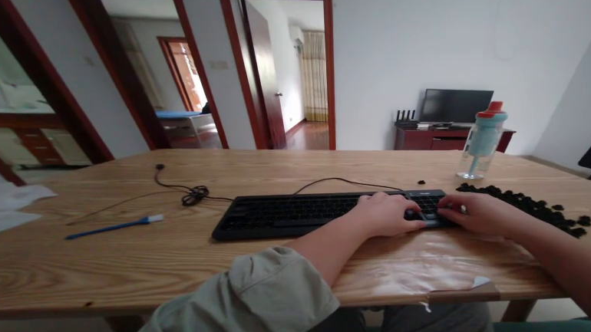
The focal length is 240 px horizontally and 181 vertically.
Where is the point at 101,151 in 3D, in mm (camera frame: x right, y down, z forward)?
(-1690, -131, 2748)

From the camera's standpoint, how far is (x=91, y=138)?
8.898ft

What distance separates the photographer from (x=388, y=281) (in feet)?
0.801

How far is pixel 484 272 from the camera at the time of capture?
0.759 ft

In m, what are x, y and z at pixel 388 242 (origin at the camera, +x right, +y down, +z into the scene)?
(0.139, 0.151, 0.319)

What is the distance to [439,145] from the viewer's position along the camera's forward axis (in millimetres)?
2194

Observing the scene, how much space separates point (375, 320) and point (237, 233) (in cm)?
45.0

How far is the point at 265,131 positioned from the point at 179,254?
2.795m

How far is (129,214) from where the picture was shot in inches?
19.75

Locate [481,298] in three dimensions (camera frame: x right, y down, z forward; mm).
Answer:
(210, 198, 202)

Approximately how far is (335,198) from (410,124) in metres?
2.287

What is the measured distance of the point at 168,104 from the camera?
651.7 centimetres

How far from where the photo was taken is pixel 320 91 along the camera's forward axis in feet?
21.392

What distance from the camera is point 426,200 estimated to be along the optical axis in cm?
41.1

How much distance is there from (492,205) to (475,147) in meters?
0.327

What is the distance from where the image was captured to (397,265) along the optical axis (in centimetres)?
26.7
